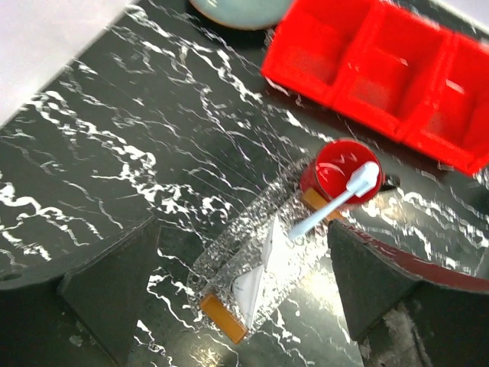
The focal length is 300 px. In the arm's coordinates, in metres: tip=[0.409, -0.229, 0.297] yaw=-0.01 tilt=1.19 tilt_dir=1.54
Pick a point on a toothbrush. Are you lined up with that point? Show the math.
Toothbrush: at (330, 205)
Where the gripper would land if lowered straight down: (230, 259)
Error right in the picture ≈ 0.101 m
Error up in the picture ≈ 0.052 m
Picture right, in the arm's axes = (cos(yaw), sin(yaw)) = (cos(-0.01), sin(-0.01)) = (1.000, -0.010)
Picture up, in the arm's axes = (-sin(yaw), cos(yaw)) = (0.010, 1.000)
Move = error right · picture right + error up · picture up = 0.101 · (1.000, -0.010) + 0.052 · (0.010, 1.000) = (0.102, 0.051) m
Goal = tip + move = (0.409, -0.229) + (0.102, 0.051) = (0.511, -0.178) m
Length of the move = √(0.102² + 0.051²) = 0.114 m
Lined up (within 0.02 m)? 0.114 ≥ 0.02, so no
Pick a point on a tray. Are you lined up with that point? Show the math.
Tray: at (229, 245)
Where the gripper would land if lowered straight down: (230, 259)
Error right in the picture ≈ 0.001 m
Error up in the picture ≈ 0.025 m
Picture right, in the arm's axes = (cos(yaw), sin(yaw)) = (cos(-0.01), sin(-0.01)) = (1.000, -0.010)
Picture up, in the arm's axes = (-sin(yaw), cos(yaw)) = (0.010, 1.000)
Move = error right · picture right + error up · picture up = 0.001 · (1.000, -0.010) + 0.025 · (0.010, 1.000) = (0.001, 0.025) m
Goal = tip + move = (0.409, -0.229) + (0.001, 0.025) = (0.410, -0.204) m
Length of the move = √(0.001² + 0.025²) = 0.025 m
Lined up (within 0.02 m)? 0.025 ≥ 0.02, so no
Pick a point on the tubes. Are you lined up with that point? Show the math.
Tubes: at (258, 269)
Where the gripper would land if lowered straight down: (230, 259)
Error right in the picture ≈ 0.022 m
Error up in the picture ≈ -0.016 m
Picture right, in the arm's axes = (cos(yaw), sin(yaw)) = (cos(-0.01), sin(-0.01)) = (1.000, -0.010)
Picture up, in the arm's axes = (-sin(yaw), cos(yaw)) = (0.010, 1.000)
Move = error right · picture right + error up · picture up = 0.022 · (1.000, -0.010) + (-0.016) · (0.010, 1.000) = (0.022, -0.016) m
Goal = tip + move = (0.409, -0.229) + (0.022, -0.016) = (0.431, -0.245) m
Length of the move = √(0.022² + (-0.016)²) = 0.027 m
Lined up (within 0.02 m)? 0.027 ≥ 0.02, so no
